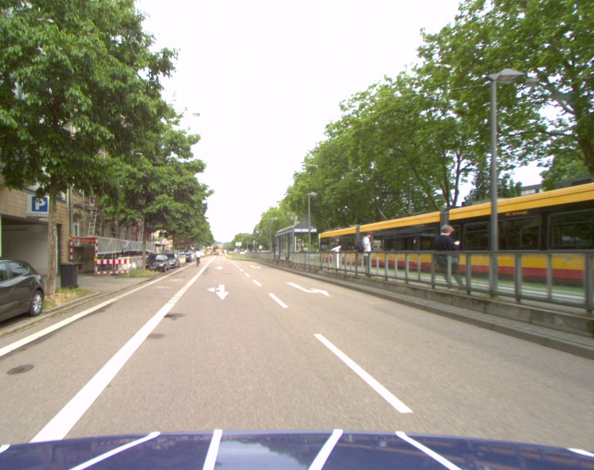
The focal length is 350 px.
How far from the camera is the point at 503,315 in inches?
290

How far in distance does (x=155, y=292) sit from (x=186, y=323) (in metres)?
6.44

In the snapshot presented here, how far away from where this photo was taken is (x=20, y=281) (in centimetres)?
677

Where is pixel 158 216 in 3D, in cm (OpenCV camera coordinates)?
(-910, -125, 2171)

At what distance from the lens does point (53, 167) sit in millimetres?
8427

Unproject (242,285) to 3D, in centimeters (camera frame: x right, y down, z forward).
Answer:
(-281, 244, 1689)

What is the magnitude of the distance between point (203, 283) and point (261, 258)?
29072mm

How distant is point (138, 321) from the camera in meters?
7.80

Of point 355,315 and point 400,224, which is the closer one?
point 355,315

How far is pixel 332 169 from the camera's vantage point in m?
43.7

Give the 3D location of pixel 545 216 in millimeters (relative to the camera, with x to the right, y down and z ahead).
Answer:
(8045, -550, 14329)

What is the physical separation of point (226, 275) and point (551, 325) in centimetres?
1991

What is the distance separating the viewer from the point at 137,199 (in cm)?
2233

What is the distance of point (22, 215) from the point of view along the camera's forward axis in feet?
45.4

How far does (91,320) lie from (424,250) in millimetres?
18182

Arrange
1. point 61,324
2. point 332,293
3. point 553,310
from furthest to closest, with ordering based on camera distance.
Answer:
point 332,293 > point 553,310 > point 61,324

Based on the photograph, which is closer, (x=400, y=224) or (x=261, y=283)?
(x=261, y=283)

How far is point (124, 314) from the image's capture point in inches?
341

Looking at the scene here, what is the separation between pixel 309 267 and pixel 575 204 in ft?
38.4

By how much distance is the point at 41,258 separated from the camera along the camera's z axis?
17.6 m

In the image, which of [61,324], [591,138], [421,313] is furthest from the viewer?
[591,138]

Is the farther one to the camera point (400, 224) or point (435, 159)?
point (435, 159)

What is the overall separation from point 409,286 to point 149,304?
7639mm
